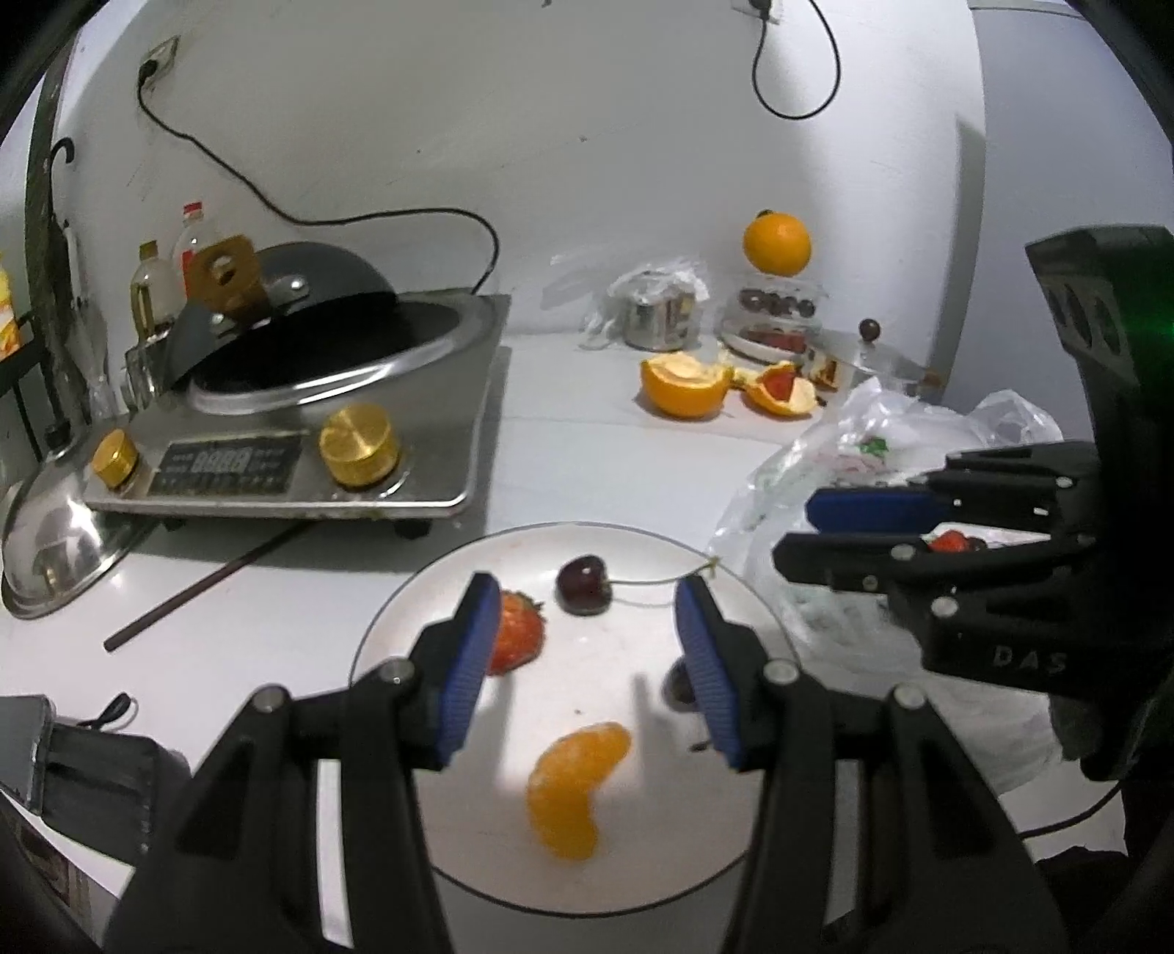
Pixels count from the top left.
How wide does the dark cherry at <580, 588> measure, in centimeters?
Close to 2.6 centimeters.

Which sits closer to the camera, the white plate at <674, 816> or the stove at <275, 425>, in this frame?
Pretty sure it's the white plate.

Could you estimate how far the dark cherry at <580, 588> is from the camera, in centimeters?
About 20.6 centimeters from the camera.

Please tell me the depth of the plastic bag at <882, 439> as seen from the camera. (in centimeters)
Roughly 27.4 centimeters from the viewpoint.

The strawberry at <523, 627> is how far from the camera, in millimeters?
180 millimeters.

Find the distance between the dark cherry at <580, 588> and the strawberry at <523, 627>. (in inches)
The distance is about 1.5 inches.

